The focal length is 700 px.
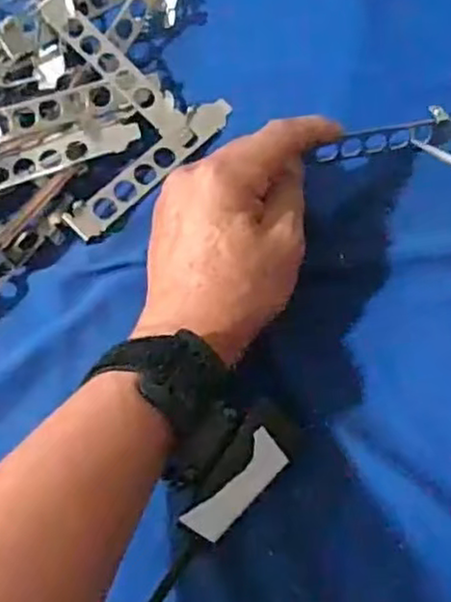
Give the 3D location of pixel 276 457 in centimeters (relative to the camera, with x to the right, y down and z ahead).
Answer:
(2.3, 7.0, 31.9)

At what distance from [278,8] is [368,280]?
203mm

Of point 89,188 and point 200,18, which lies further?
point 200,18

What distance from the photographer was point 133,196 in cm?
39.9

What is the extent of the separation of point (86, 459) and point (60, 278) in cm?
16.3

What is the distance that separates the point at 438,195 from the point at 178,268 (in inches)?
6.26

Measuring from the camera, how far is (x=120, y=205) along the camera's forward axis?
1.301ft

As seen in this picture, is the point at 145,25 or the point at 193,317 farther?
the point at 145,25

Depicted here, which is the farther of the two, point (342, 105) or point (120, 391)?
point (342, 105)

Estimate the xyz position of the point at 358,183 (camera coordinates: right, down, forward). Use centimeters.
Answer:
(7.5, -6.5, 38.5)

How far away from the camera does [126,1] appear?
431mm

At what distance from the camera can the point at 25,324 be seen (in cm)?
38.1

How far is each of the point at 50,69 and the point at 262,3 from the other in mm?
147

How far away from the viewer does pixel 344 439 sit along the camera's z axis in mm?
334

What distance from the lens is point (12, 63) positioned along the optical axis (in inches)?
16.40

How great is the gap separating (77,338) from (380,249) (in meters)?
0.17

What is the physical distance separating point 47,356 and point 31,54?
0.18m

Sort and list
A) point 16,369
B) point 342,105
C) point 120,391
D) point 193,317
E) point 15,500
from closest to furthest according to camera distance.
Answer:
point 15,500 → point 120,391 → point 193,317 → point 16,369 → point 342,105

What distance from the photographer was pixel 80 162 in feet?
1.30

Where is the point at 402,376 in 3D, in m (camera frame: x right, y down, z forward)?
(0.088, 0.038, 0.348)

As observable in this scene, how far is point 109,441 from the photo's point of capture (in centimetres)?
25.4

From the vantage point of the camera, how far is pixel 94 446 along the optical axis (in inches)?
9.87

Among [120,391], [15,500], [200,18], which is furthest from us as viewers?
[200,18]
